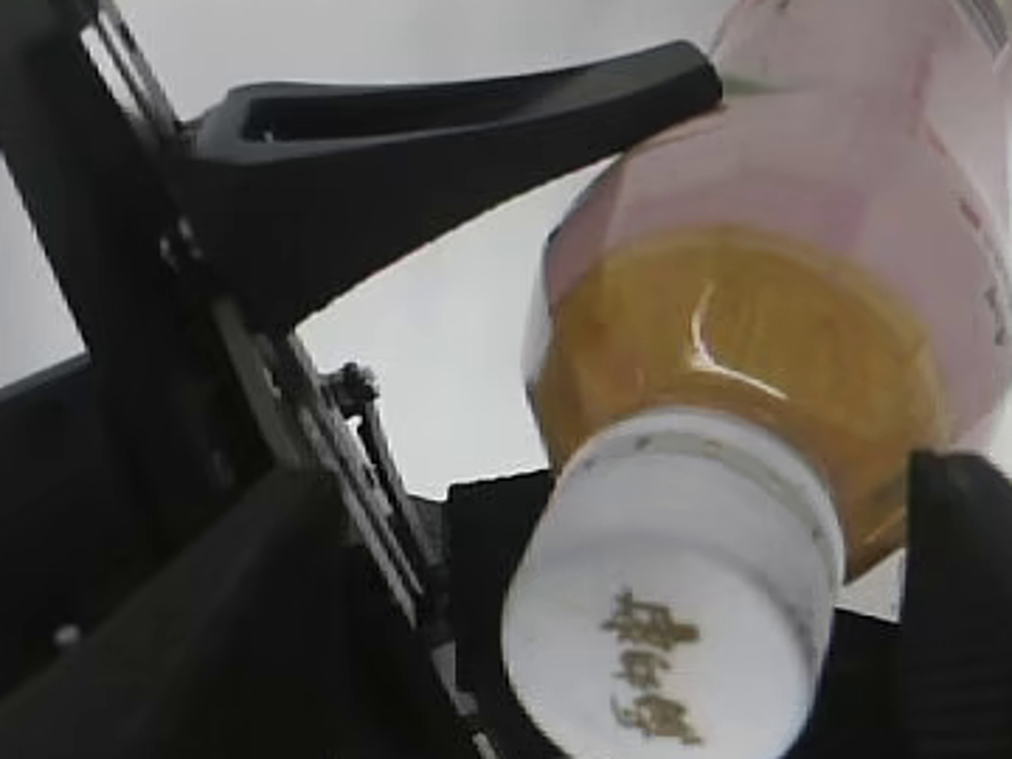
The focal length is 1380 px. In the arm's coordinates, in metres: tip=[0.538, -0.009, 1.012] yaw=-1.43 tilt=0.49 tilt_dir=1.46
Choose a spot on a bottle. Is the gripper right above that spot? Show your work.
Bottle: at (774, 302)
Spot straight below the gripper: (678, 507)
Gap right in the picture ≈ -0.005 m, after correcting for the viewing angle (in raw pixels, the point is right of the landing spot)
Gap up in the picture ≈ 0.009 m
Picture right, in the arm's axes = (cos(yaw), sin(yaw)) = (cos(-1.43), sin(-1.43)) = (0.140, -0.990)
Picture up, in the arm's axes = (-sin(yaw), cos(yaw)) = (0.990, 0.140)
Move = gap right × picture right + gap up × picture up = -0.005 × (0.140, -0.990) + 0.009 × (0.990, 0.140) = (0.008, 0.006) m
Target = tip + move = (0.538, -0.009) + (0.008, 0.006) = (0.546, -0.003) m
Distance to move = √(0.008² + 0.006²) = 0.010 m
Lined up (within 0.02 m)? 0.010 < 0.02, so yes
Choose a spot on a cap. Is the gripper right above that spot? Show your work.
Cap: at (667, 617)
Spot straight below the gripper: (678, 507)
Gap right in the picture ≈ 0.001 m
Gap up in the picture ≈ -0.008 m
Picture right, in the arm's axes = (cos(yaw), sin(yaw)) = (cos(-1.43), sin(-1.43)) = (0.140, -0.990)
Picture up, in the arm's axes = (-sin(yaw), cos(yaw)) = (0.990, 0.140)
Move = gap right × picture right + gap up × picture up = 0.001 × (0.140, -0.990) + (-0.008) × (0.990, 0.140) = (-0.008, -0.002) m
Target = tip + move = (0.538, -0.009) + (-0.008, -0.002) = (0.530, -0.011) m
Distance to move = √((-0.008)² + (-0.002)²) = 0.008 m
Lined up (within 0.02 m)? 0.008 < 0.02, so yes
